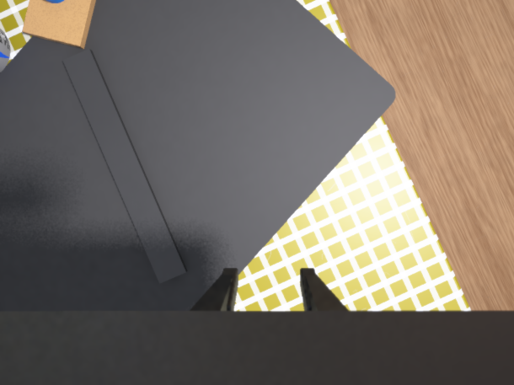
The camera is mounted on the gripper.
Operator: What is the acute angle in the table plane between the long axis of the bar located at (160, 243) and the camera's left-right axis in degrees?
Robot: 67°
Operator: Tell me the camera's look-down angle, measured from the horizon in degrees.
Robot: 87°
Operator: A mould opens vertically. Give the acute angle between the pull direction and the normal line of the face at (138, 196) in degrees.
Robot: 0°
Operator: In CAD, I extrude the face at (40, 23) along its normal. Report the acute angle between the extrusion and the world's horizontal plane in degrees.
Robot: 90°
